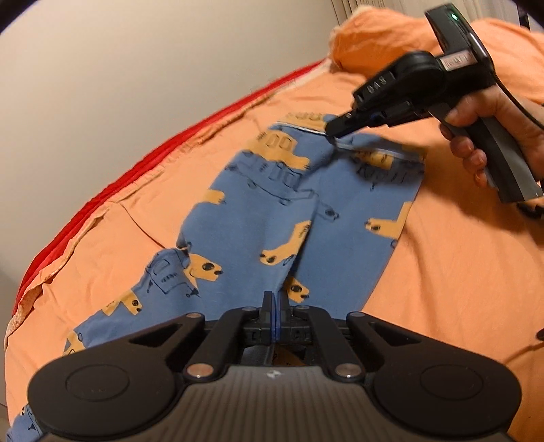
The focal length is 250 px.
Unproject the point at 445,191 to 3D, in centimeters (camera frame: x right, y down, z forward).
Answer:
(17.0, -4.4, 21.2)

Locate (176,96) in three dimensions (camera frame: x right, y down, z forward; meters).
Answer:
(-0.567, -0.775, 1.187)

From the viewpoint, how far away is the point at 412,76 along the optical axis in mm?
145

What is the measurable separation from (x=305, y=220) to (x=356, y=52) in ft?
1.593

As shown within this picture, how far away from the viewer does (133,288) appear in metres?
0.229

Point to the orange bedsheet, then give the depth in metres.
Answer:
(459,272), 0.158 metres

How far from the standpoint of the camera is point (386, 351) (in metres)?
0.065

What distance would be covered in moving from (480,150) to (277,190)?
199 mm

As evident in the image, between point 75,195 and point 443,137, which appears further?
point 75,195

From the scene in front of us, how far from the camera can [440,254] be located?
172 millimetres

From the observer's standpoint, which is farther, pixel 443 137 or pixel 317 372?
pixel 443 137

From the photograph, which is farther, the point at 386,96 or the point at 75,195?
the point at 75,195

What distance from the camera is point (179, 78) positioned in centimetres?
114.2

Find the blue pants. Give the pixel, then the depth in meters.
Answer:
[326,218], 0.224 meters

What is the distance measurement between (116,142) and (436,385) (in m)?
1.473

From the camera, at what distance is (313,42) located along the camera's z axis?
5.068 feet

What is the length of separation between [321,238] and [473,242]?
13.7cm

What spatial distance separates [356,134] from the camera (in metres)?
0.289

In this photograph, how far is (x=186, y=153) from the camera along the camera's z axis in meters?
0.442
